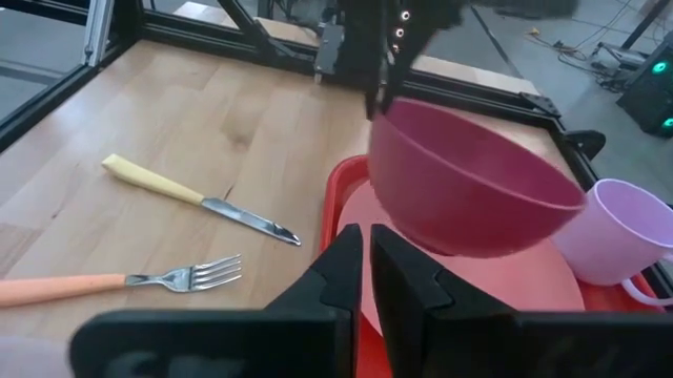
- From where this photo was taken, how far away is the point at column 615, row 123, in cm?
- about 285.3cm
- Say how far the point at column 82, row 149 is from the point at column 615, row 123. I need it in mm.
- about 3660mm
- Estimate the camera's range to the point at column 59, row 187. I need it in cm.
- about 32.5cm
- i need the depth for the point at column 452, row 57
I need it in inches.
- about 121.8in
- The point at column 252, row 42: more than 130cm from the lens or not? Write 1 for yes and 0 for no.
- 0
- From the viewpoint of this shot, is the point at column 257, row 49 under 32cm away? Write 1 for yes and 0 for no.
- 0
